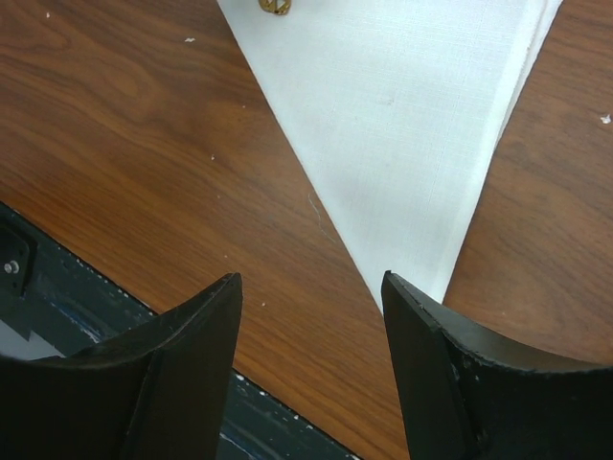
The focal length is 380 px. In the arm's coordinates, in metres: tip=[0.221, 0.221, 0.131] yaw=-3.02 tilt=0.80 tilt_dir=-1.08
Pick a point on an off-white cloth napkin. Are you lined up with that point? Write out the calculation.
Off-white cloth napkin: pixel (393, 95)
Where the gripper would land if it went straight down: (373, 239)
Offset right in the picture ≈ 0.011 m
Offset up in the picture ≈ 0.092 m
Picture right, in the arm's axes = (cos(yaw), sin(yaw)) = (cos(-3.02), sin(-3.02)) = (-0.993, -0.121)
Picture up, in the arm's axes = (-sin(yaw), cos(yaw)) = (0.121, -0.993)
Move = offset right × picture right + offset up × picture up = 0.011 × (-0.993, -0.121) + 0.092 × (0.121, -0.993) = (0.000, -0.093) m
Target = tip + move = (0.221, 0.221) + (0.000, -0.093) = (0.221, 0.128) m
Distance to move = √(0.000² + (-0.093)²) = 0.093 m
Lined up (within 0.02 m)? 0.093 ≥ 0.02, so no
